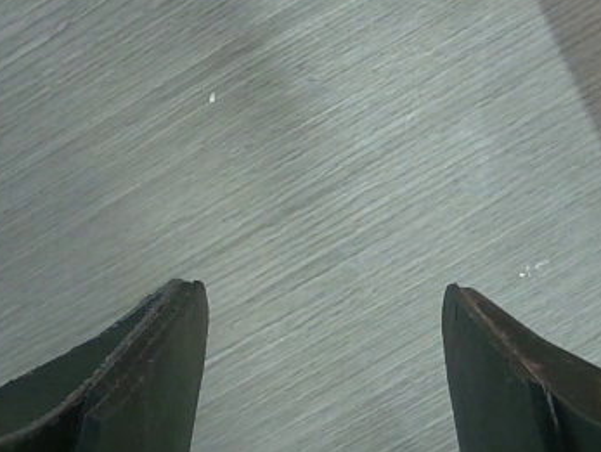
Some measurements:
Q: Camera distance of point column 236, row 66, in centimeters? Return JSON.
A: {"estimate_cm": 26.7}
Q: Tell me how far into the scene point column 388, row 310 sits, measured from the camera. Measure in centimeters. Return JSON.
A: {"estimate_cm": 30.0}
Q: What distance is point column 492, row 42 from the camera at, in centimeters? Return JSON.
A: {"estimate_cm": 26.7}
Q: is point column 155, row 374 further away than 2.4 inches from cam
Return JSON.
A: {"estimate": true}
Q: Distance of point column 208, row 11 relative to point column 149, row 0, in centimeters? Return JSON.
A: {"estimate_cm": 2.2}
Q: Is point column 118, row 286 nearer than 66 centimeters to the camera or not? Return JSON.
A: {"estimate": true}
